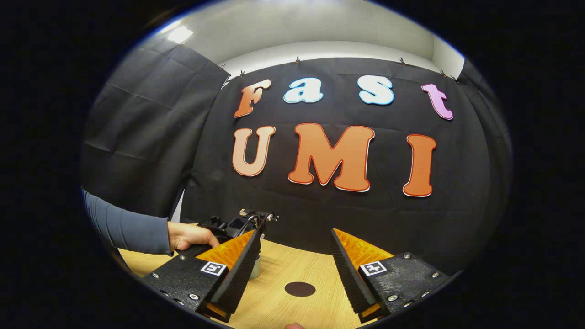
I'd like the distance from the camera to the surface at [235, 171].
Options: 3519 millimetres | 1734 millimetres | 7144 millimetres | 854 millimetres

854 millimetres

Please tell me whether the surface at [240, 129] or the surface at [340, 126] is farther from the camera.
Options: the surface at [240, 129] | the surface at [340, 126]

the surface at [240, 129]

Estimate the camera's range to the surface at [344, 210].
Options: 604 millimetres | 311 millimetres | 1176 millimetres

604 millimetres

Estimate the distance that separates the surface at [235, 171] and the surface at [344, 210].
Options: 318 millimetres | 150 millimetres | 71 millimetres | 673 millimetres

673 millimetres

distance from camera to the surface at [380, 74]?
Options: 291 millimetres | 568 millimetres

568 millimetres

